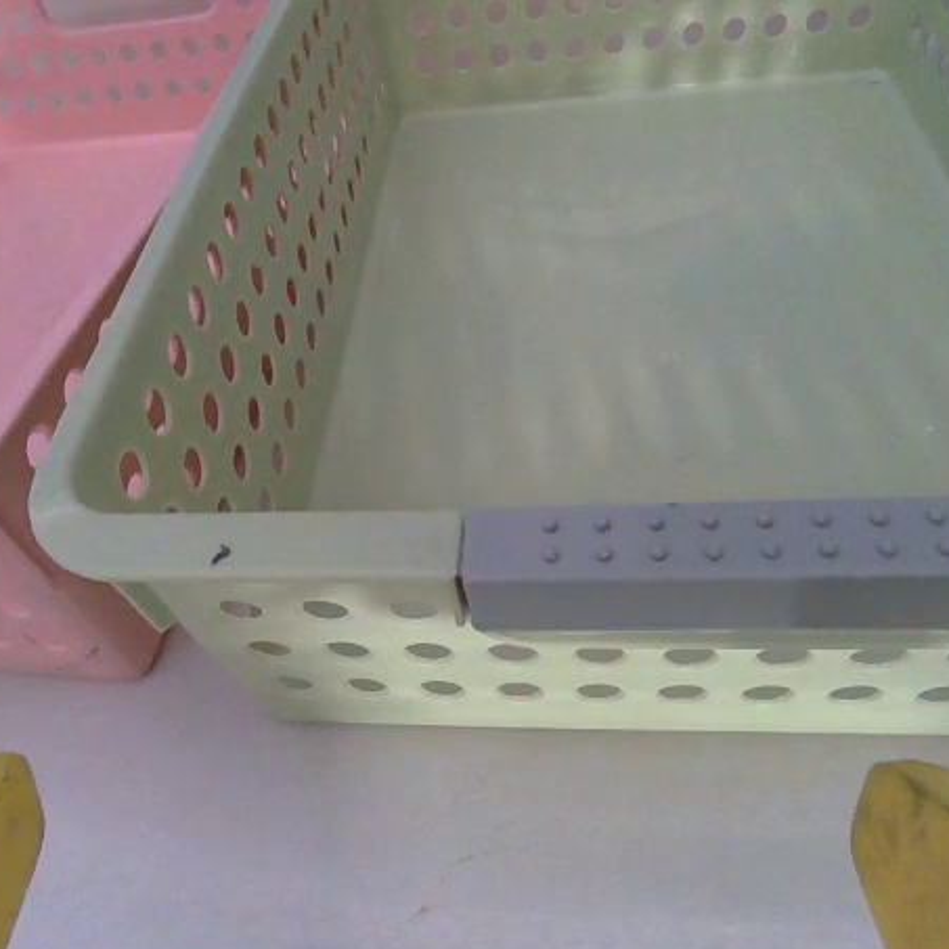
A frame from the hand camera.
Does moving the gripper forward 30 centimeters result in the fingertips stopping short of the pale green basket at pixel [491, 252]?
no

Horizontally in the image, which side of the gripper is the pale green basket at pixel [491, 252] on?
right

